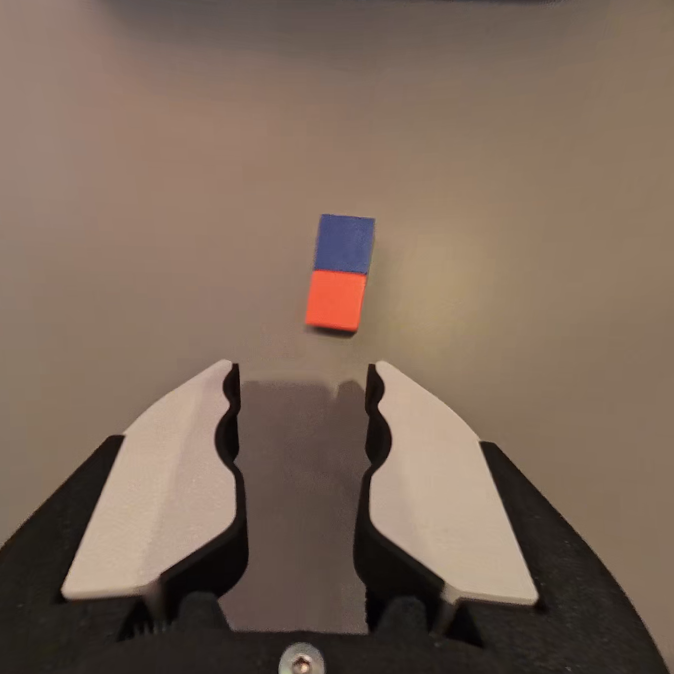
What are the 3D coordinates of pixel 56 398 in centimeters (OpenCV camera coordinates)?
(-17.0, 3.9, 22.3)

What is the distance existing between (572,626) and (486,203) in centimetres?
19.3

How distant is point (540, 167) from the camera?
0.696 ft

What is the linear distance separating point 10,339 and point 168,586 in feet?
0.802

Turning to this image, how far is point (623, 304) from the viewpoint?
207 millimetres

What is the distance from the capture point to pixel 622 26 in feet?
0.697

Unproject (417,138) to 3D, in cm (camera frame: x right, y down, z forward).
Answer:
(3.8, -9.5, 21.6)

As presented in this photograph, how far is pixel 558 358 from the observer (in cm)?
20.8

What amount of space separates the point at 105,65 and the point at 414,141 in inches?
6.75

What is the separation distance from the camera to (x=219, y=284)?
0.220m

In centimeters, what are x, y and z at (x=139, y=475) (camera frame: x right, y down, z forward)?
(-4.1, 2.9, 7.5)

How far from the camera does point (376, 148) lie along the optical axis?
217mm

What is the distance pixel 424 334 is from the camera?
212 millimetres

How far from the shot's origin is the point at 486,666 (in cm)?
4.6

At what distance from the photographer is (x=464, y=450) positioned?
9.0cm
